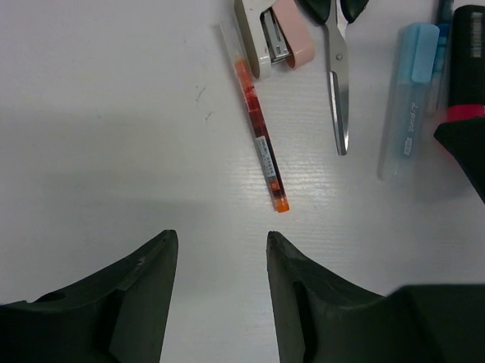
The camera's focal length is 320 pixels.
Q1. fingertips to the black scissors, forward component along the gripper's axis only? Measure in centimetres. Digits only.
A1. 16.6

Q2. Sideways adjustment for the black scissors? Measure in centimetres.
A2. right 7.8

